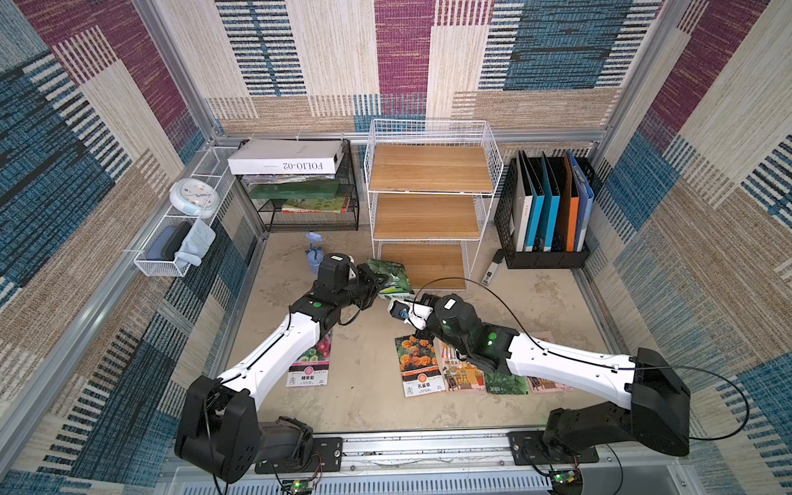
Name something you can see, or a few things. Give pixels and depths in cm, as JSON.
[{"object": "white round clock", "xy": [196, 198], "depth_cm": 76.3}, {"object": "dark blue case", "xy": [164, 247], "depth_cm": 65.2}, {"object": "orange file folder", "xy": [572, 229], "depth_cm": 97.5}, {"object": "white folio box", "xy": [246, 154], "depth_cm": 85.2}, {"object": "white file folder", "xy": [524, 198], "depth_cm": 88.3}, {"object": "green plastic case", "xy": [328, 190], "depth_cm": 101.5}]
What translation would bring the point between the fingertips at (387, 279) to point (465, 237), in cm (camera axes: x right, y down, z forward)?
21.2, -11.2, 2.9
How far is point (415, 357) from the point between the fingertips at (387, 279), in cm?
25.3
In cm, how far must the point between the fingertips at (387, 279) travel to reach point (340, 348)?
27.7
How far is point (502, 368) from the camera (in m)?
0.561
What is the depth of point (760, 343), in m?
0.580
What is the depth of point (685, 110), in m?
0.717
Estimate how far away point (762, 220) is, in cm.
57.0
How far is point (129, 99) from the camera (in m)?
0.666
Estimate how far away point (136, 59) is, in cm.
68.7
